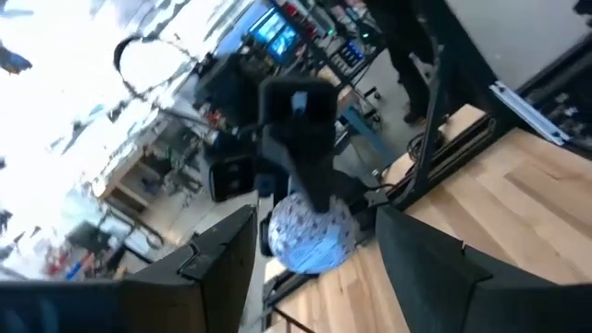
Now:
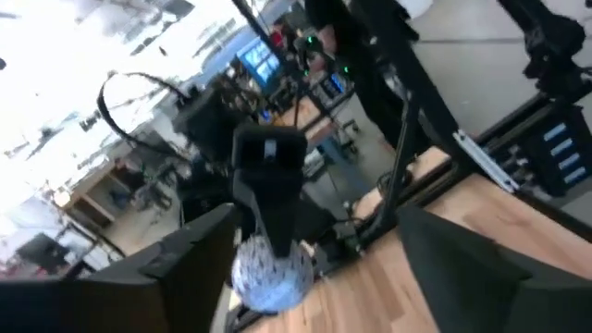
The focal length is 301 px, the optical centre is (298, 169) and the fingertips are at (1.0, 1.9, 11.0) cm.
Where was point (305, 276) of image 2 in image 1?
[348, 231]
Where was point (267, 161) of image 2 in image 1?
[296, 116]
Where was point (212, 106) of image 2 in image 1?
[231, 69]
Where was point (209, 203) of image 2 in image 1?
[239, 166]
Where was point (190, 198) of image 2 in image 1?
[219, 163]
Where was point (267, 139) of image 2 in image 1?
[296, 92]
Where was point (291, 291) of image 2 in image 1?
[333, 248]
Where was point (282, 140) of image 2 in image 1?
[312, 91]
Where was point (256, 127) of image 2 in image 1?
[283, 78]
